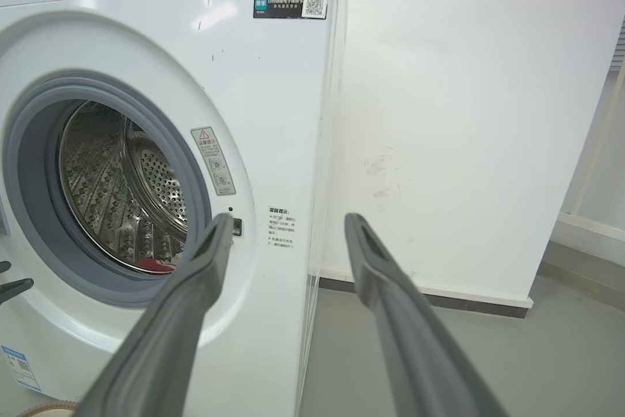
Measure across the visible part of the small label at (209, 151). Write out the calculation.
True size: about 8.2 cm
Endpoints: (200, 128), (228, 194)
Size in pixels = sqrt((228 - 200)^2 + (194 - 128)^2) = 72 px
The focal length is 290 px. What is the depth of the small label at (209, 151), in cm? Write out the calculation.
Distance = focal length * true size / size in pixels = 290 * 8.2 / 72 = 33.0 cm
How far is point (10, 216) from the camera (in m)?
0.448
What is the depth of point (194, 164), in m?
0.344
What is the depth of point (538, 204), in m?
0.822
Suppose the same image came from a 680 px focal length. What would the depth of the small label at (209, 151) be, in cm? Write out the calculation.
Distance = focal length * true size / size in pixels = 680 * 8.2 / 72 = 77.4 cm
